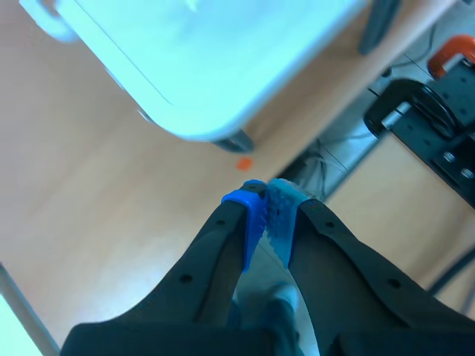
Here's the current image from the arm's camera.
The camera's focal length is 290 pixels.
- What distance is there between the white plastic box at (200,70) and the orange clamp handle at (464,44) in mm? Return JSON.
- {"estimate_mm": 368}
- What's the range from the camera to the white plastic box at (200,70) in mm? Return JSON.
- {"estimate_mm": 250}
